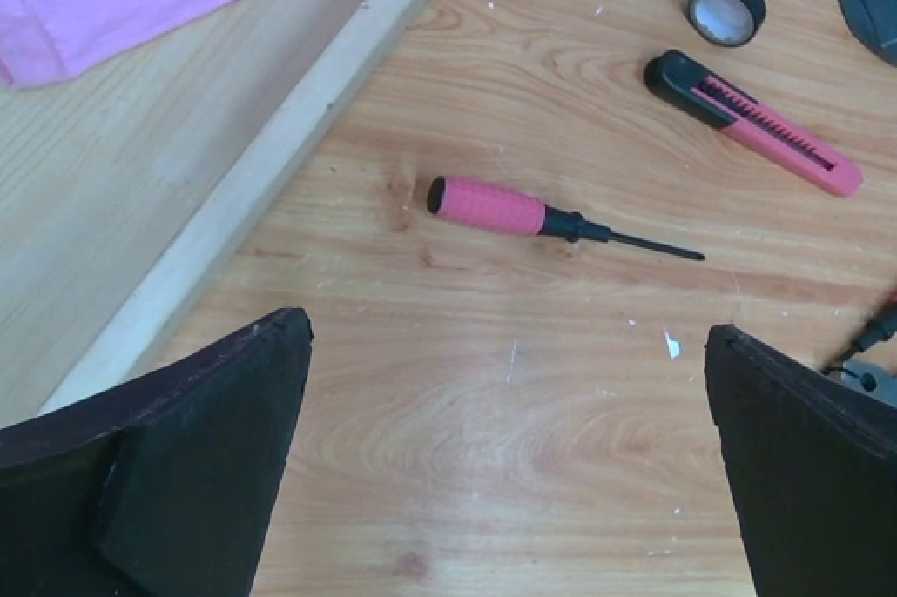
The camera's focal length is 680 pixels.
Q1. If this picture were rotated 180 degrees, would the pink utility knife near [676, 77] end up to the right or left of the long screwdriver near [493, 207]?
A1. left

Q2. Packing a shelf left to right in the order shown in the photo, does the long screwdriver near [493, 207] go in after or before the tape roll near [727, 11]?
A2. before

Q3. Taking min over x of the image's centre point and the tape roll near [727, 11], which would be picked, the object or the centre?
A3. the centre

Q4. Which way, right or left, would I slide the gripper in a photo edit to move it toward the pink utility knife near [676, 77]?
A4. right

